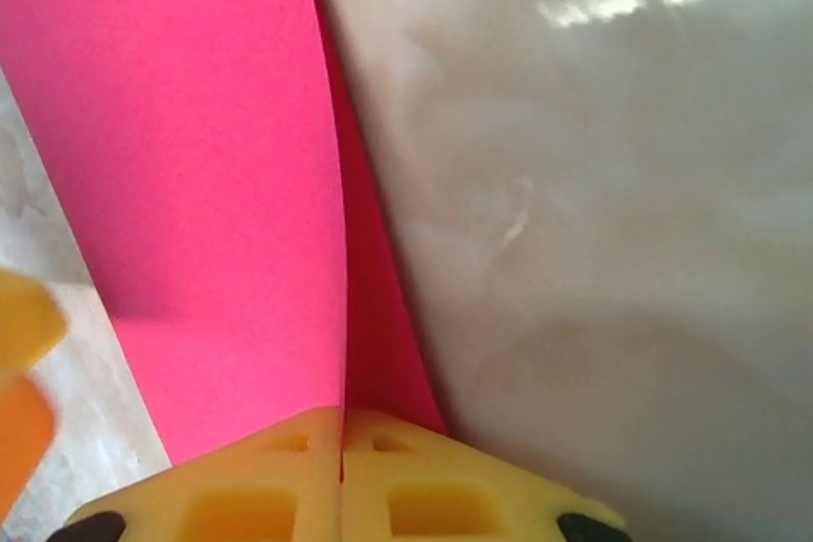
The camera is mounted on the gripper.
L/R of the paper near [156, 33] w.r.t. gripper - Left.
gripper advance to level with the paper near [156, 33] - 36 mm.
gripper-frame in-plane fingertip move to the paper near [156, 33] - Left: 29 mm / up: 48 mm.
